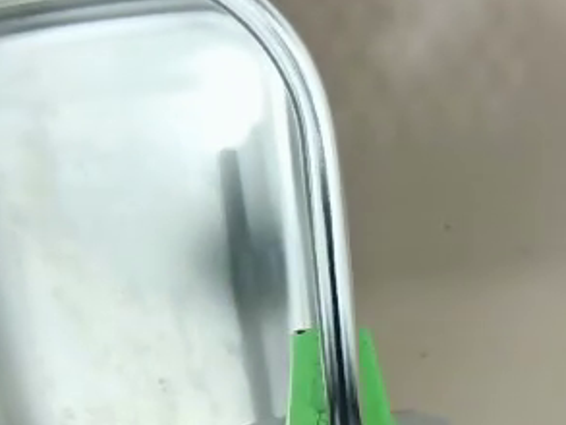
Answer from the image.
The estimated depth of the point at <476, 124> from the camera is 15.0cm.
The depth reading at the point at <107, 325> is 17.5cm.
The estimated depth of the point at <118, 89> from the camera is 15.5cm.
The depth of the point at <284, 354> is 17.4cm.
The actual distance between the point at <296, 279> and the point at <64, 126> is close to 6.6cm.
